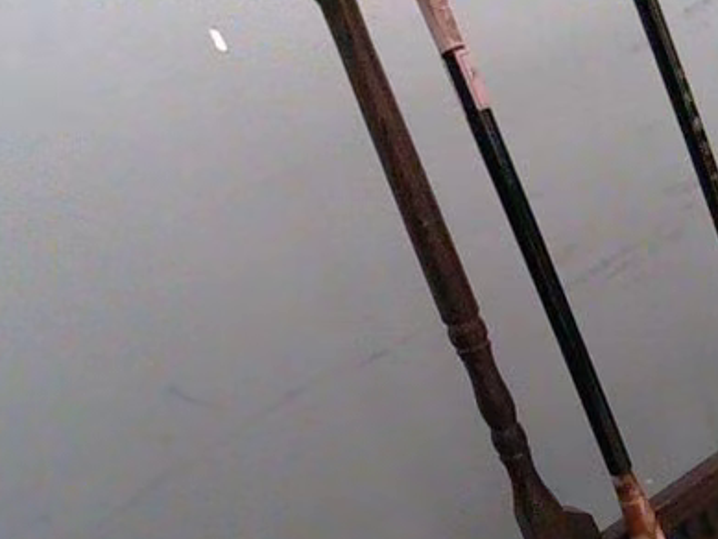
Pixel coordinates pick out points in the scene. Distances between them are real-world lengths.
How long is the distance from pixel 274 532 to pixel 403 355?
118 mm

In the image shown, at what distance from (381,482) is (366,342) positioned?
0.081 meters

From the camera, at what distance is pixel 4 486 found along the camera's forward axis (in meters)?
0.355

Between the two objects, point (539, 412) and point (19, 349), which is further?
point (539, 412)

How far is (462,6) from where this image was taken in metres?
0.389

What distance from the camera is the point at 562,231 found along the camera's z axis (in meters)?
0.416

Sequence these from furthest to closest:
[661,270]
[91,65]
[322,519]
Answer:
[661,270] > [322,519] > [91,65]

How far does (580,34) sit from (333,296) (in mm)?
202

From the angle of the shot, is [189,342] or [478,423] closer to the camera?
[189,342]

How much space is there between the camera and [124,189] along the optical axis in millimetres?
357

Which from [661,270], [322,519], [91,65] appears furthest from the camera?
[661,270]

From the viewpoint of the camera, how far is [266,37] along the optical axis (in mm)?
366

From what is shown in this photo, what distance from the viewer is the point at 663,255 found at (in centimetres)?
43.5

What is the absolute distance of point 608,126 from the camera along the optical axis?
0.417 metres

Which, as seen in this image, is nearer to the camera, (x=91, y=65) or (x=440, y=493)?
(x=91, y=65)

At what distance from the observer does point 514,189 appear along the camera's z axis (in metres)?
0.226

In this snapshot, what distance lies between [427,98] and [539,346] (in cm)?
15.4

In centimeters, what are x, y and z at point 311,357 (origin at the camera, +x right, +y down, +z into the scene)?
(-2.4, 4.7, 38.6)

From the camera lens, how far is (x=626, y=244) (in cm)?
42.8

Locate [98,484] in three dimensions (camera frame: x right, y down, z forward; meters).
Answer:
(-0.127, 0.106, 0.365)

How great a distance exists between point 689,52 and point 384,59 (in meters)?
0.191

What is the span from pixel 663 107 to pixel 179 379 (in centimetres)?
31.5

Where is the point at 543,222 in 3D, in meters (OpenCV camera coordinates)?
(0.106, -0.027, 0.413)
